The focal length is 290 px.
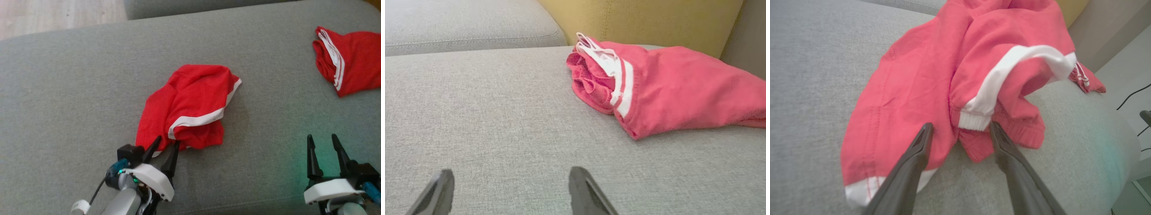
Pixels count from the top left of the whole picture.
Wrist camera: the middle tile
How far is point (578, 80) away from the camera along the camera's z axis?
31.2 centimetres

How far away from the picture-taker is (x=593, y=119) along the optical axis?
0.869 feet

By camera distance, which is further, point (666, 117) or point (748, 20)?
point (748, 20)

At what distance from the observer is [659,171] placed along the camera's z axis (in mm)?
222

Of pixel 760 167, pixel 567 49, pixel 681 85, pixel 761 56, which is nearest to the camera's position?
pixel 760 167

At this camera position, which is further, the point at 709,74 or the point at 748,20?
the point at 748,20

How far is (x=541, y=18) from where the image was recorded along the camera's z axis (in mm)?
727

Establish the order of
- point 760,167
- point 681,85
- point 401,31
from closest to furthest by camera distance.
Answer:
point 760,167 → point 681,85 → point 401,31

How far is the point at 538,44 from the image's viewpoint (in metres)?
0.658

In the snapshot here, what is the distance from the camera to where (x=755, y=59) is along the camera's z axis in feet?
2.222

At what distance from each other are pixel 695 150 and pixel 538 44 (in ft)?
1.566

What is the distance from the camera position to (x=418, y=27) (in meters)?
0.598

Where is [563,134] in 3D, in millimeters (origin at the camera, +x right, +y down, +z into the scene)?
(-9, 23, 240)

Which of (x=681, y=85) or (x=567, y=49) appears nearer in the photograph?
(x=681, y=85)

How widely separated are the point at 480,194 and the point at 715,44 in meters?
0.665

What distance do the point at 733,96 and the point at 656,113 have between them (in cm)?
8.3

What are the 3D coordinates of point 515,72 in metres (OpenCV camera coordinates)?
(-0.070, -0.041, 0.337)

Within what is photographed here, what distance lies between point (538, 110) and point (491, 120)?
0.046m

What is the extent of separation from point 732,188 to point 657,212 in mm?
64

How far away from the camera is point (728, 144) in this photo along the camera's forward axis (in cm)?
26.4

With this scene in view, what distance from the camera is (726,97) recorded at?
0.948ft

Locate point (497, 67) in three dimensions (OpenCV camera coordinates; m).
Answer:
(-0.094, -0.049, 0.348)

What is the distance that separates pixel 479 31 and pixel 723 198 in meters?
0.556
